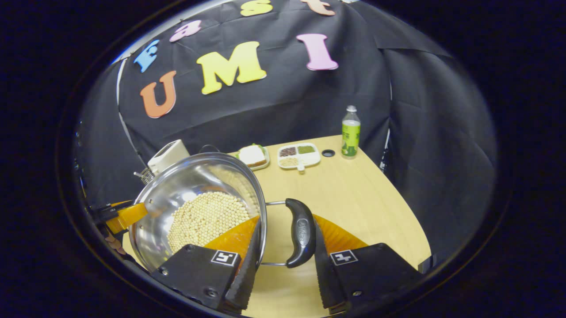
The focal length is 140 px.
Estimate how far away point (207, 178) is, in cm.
23.2
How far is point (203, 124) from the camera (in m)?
0.711
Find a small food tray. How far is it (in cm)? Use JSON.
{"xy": [292, 159], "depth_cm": 54.8}
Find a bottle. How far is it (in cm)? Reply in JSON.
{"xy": [350, 122], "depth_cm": 41.7}
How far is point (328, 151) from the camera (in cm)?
57.0
